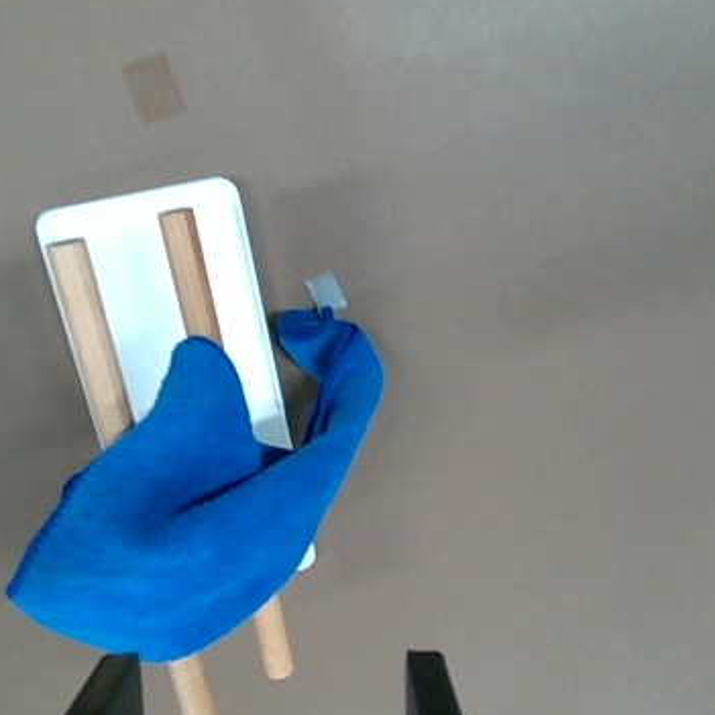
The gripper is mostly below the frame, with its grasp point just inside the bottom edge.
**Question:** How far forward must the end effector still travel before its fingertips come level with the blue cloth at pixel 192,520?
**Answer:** roughly 6.1 inches

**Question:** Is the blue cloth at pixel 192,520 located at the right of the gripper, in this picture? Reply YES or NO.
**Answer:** NO

